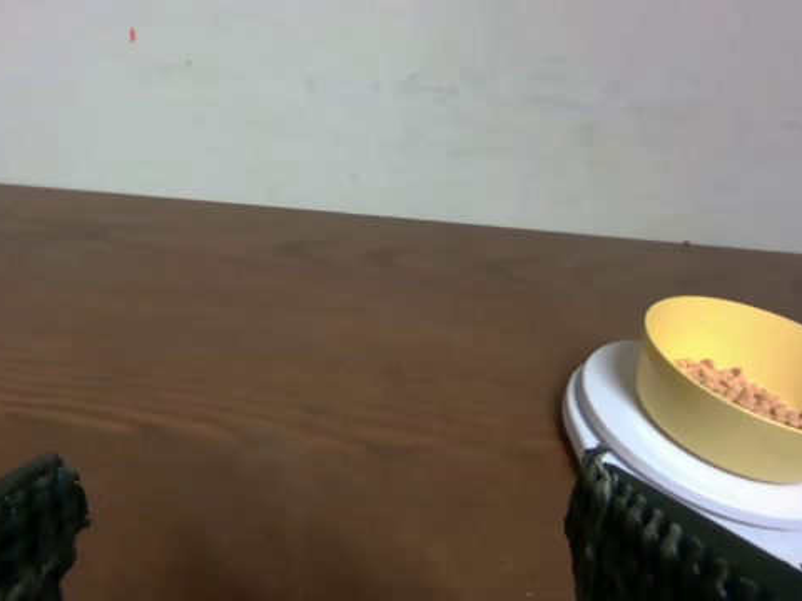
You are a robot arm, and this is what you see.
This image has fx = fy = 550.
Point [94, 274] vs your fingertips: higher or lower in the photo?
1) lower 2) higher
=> 2
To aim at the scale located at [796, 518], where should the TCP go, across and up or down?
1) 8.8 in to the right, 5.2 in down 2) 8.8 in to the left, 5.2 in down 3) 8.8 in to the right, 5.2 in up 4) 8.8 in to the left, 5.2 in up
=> 1
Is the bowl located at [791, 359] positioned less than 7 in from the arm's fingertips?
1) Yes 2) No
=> 2
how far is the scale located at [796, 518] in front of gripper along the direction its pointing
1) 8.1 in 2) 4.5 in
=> 2
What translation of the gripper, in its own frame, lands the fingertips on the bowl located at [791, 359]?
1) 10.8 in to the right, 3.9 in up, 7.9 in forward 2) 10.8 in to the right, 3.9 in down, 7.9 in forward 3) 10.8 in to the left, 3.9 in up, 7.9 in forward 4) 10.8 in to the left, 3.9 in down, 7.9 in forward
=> 2
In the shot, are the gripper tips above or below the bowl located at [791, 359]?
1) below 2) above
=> 1
